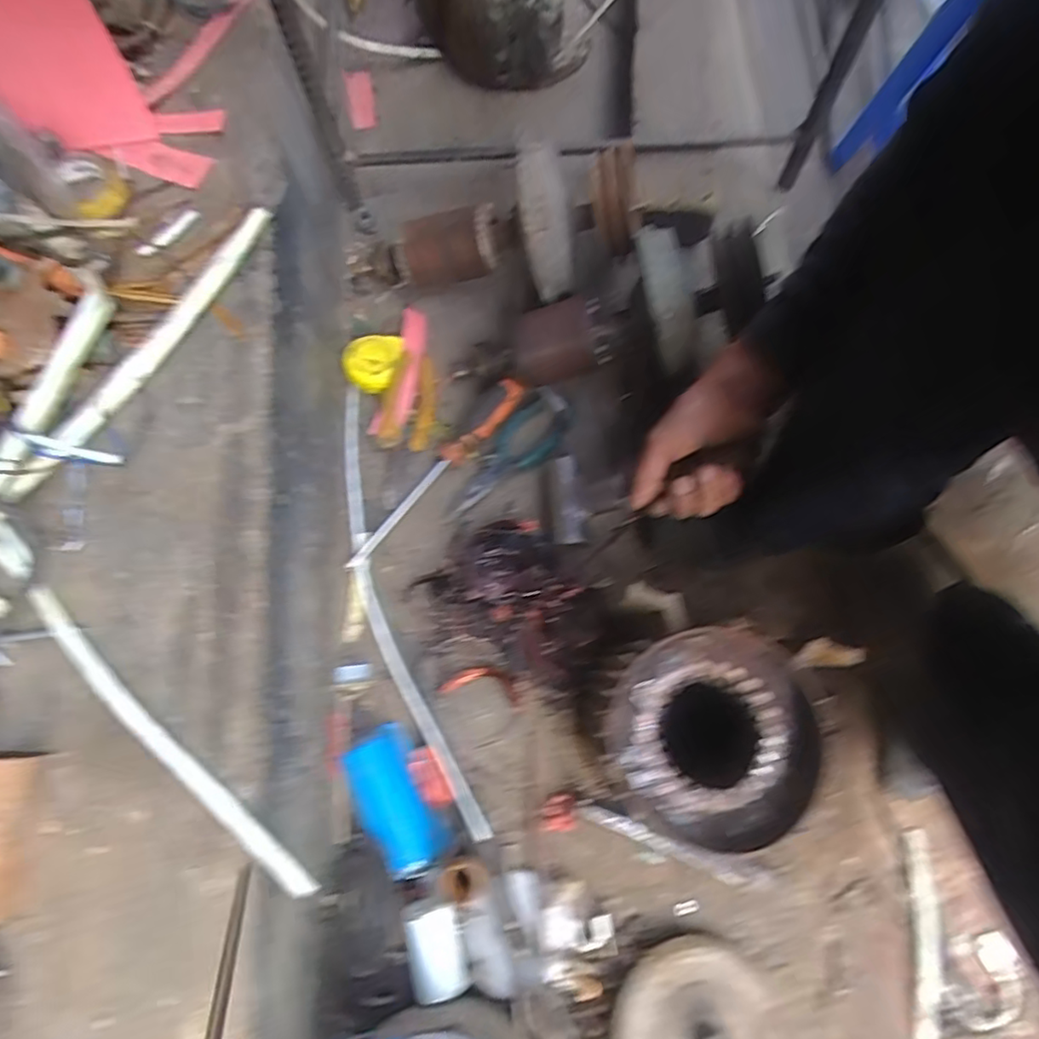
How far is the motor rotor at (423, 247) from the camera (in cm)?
64.5
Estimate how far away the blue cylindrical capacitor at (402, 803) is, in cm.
52.6
